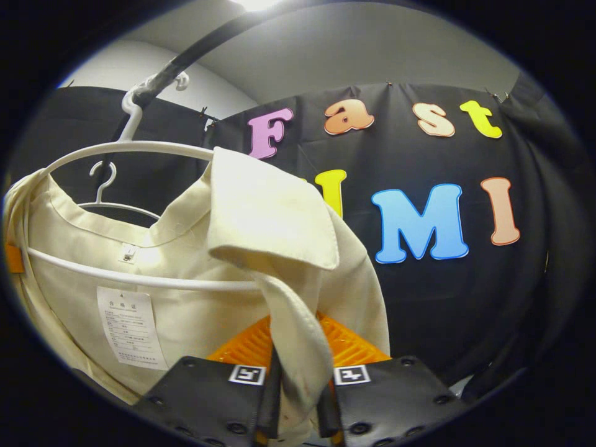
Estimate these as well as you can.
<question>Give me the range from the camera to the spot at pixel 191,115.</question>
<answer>Depth: 1.176 m.</answer>
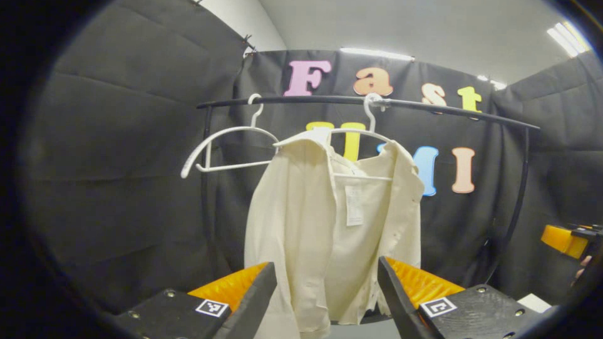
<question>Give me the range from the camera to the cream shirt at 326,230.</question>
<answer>Depth: 0.311 m.</answer>
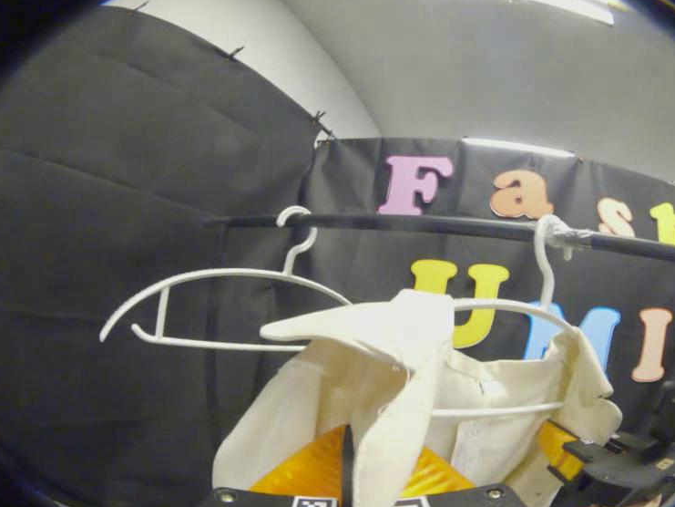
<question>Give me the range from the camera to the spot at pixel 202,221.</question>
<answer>Depth: 0.916 m.</answer>
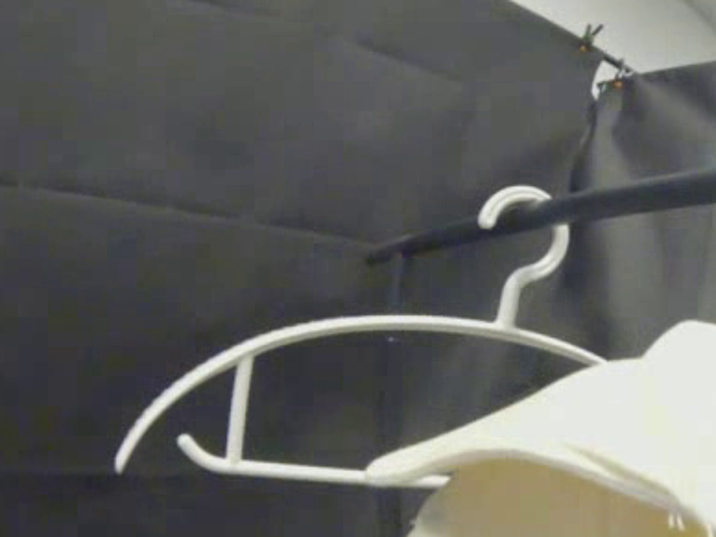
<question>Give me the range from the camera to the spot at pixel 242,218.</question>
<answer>Depth: 0.944 m.</answer>
